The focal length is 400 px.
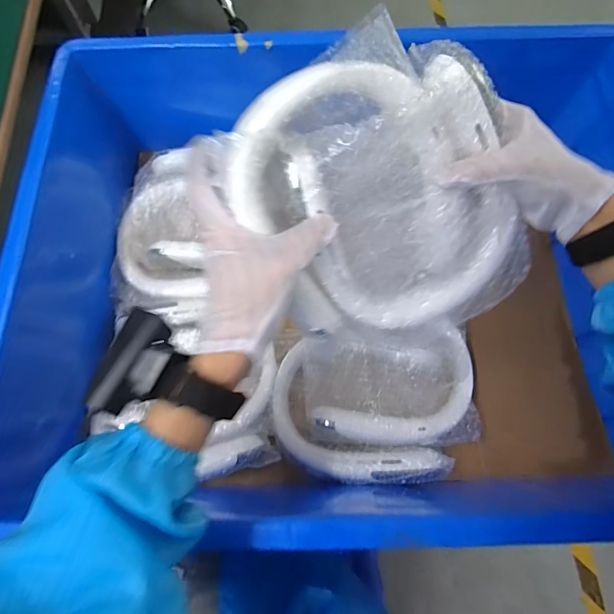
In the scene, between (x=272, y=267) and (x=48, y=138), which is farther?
(x=48, y=138)

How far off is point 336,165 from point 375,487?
1.205ft

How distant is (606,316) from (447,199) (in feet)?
0.489

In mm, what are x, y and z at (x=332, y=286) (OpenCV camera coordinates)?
(22, -18, 350)

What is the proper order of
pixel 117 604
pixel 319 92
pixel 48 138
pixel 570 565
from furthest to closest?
1. pixel 570 565
2. pixel 48 138
3. pixel 319 92
4. pixel 117 604

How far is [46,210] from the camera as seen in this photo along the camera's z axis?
1.802 ft

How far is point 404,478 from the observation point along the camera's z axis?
1.533 ft

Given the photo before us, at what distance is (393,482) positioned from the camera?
0.469 metres

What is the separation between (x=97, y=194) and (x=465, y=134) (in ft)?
1.749

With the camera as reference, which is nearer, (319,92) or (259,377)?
(319,92)

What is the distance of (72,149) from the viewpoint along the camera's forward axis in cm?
54.1

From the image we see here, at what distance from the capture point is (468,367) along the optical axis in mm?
527

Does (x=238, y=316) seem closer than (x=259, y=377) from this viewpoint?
Yes

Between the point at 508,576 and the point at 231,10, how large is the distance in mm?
1921

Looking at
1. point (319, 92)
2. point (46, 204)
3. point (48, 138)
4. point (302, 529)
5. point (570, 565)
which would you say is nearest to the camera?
point (319, 92)

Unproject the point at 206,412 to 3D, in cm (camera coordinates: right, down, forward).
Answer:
(-6.5, 6.8, 26.2)

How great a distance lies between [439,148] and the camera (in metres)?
0.293

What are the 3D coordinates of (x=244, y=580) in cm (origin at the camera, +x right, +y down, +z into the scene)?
(-7.2, 31.3, 47.6)

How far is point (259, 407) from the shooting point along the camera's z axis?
0.510 metres

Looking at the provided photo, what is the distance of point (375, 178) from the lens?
29.4cm

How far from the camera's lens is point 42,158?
43.4 cm

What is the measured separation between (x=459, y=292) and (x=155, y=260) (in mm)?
417

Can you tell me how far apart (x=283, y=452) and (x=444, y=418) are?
20.1cm
